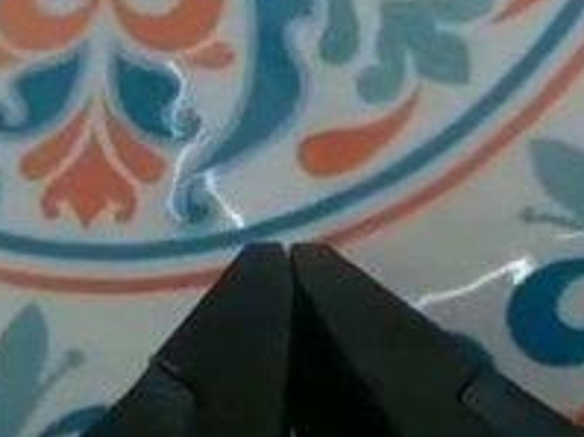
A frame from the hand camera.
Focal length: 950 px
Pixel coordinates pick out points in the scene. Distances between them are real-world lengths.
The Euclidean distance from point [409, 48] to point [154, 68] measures 3 centimeters.
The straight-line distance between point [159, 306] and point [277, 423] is 5 centimeters.
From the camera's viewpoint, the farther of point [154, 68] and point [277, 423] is point [154, 68].
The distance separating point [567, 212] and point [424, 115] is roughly 2 centimeters.
